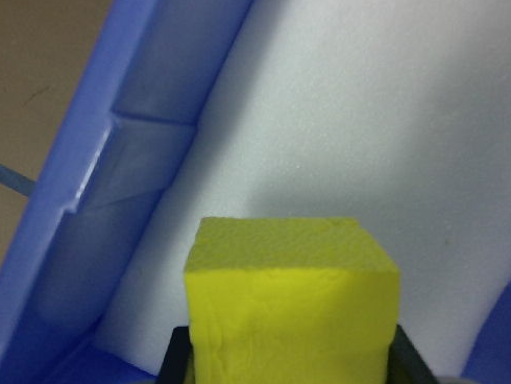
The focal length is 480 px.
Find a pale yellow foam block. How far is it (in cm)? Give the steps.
Location: (292, 296)
Opposite edges: (190, 322), (395, 322)
Size in pixels = 395 − 190 = 205 px
Actual size ≈ 5.5 cm
Depth = focal length × actual size / size in pixels = 480 × 5.5 / 205 = 12.9 cm
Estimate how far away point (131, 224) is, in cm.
20.9
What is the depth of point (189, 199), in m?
0.236
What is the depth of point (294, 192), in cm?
23.3
